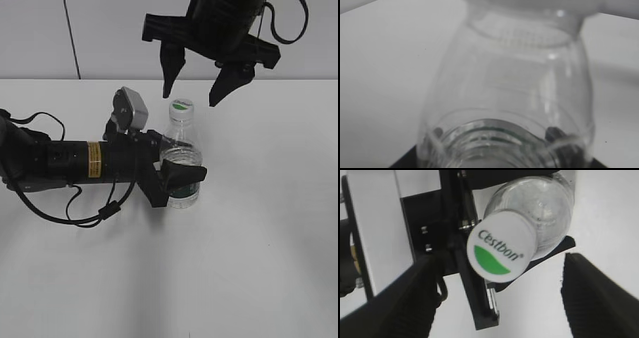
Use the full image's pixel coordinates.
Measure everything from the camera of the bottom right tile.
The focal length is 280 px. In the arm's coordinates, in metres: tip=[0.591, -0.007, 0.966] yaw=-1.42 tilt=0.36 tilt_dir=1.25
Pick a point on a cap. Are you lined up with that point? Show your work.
Cap: pixel (500, 251)
Spot straight below the gripper: (508, 262)
Error right in the image ≈ -0.004 m
Error up in the image ≈ 0.006 m
Image right, in the arm's axes = (cos(yaw), sin(yaw)) = (cos(-1.42), sin(-1.42)) = (0.150, -0.989)
Image up, in the arm's axes = (-sin(yaw), cos(yaw)) = (0.989, 0.150)
Move = error right × image right + error up × image up = -0.004 × (0.150, -0.989) + 0.006 × (0.989, 0.150) = (0.005, 0.005) m
Target = tip + move = (0.591, -0.007) + (0.005, 0.005) = (0.596, -0.002) m
Length of the move = √(0.005² + 0.005²) = 0.007 m
Lined up (within 0.02 m)? 0.007 < 0.02, so yes
